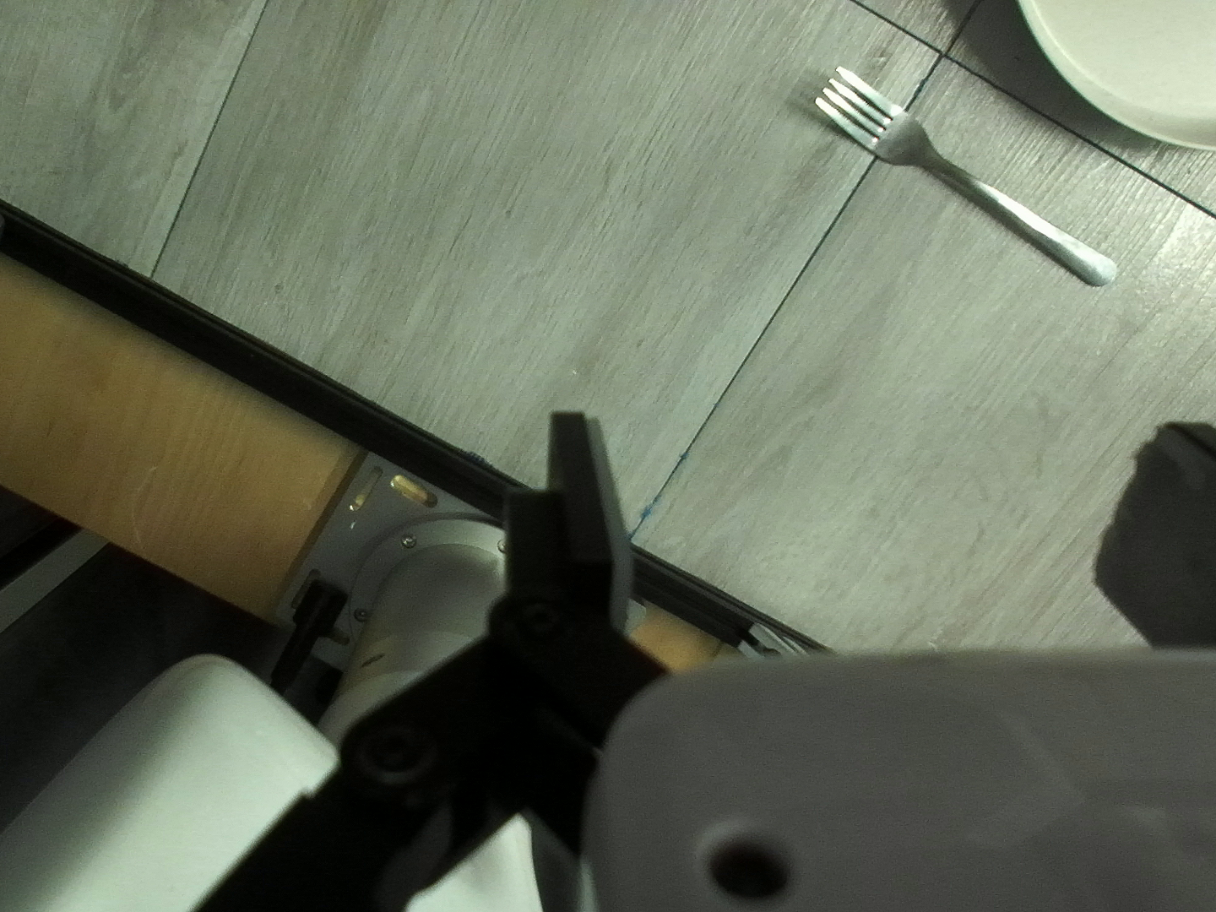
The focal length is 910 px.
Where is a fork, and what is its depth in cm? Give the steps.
Location: (926, 151)
Edges: (825, 86), (1099, 286)
Size in pixels = sqrt((1099 - 825)^2 + (286 - 86)^2) = 339 px
Physical size ≈ 17.6 cm
Distance = focal length * physical size / size in pixels = 910 * 17.6 / 339 = 47.2 cm
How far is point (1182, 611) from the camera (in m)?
0.133
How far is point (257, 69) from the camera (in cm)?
47.0
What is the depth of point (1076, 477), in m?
0.498
